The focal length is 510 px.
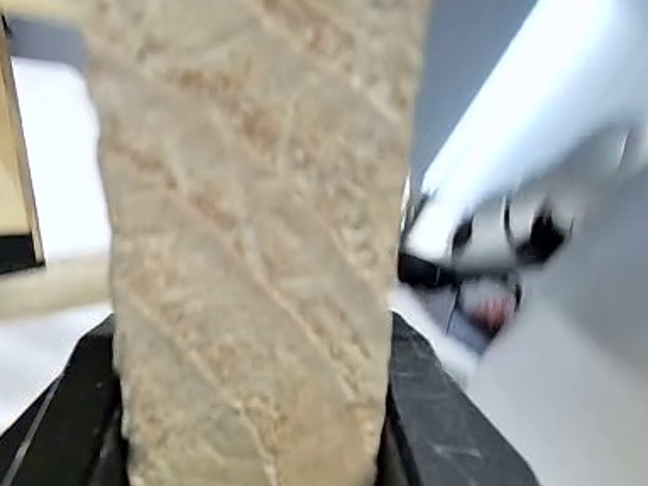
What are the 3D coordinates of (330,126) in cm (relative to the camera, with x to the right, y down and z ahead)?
(0.1, -1.3, 5.6)

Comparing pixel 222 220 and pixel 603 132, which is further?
pixel 603 132

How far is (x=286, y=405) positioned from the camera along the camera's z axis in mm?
58

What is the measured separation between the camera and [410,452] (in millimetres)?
55

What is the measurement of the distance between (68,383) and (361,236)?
0.133ft

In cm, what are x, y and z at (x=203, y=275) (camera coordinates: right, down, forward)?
(-1.3, 0.4, 5.5)

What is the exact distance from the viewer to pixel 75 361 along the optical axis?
0.07 meters

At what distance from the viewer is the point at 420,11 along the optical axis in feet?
0.19

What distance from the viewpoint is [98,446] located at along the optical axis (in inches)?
2.06

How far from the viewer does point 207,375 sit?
56mm

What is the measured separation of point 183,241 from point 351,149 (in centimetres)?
2.1

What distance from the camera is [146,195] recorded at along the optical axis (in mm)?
54

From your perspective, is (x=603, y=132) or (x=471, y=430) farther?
(x=603, y=132)

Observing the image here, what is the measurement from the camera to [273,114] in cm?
5.5

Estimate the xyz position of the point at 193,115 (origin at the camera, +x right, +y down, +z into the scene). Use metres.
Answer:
(-0.014, -0.013, 0.054)

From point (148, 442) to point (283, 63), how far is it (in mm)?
45

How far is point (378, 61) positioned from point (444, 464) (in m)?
0.04

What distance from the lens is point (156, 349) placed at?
5.5cm

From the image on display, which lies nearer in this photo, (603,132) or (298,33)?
(298,33)

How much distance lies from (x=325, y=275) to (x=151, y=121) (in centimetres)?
2.5
